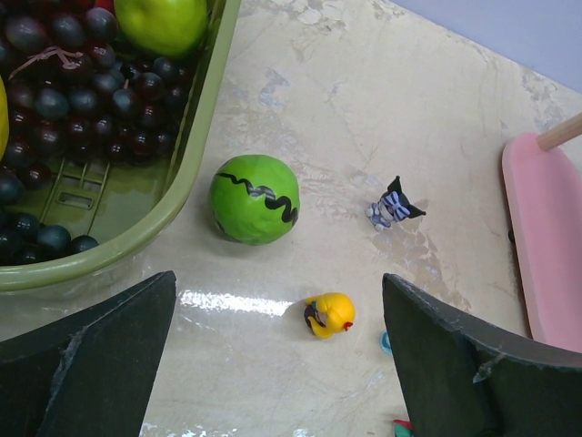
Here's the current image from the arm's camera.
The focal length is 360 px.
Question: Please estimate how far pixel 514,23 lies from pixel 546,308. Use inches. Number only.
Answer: 19.8

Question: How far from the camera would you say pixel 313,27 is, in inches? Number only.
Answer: 19.4

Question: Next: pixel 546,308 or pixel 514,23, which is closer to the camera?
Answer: pixel 546,308

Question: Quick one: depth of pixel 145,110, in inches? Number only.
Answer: 10.6

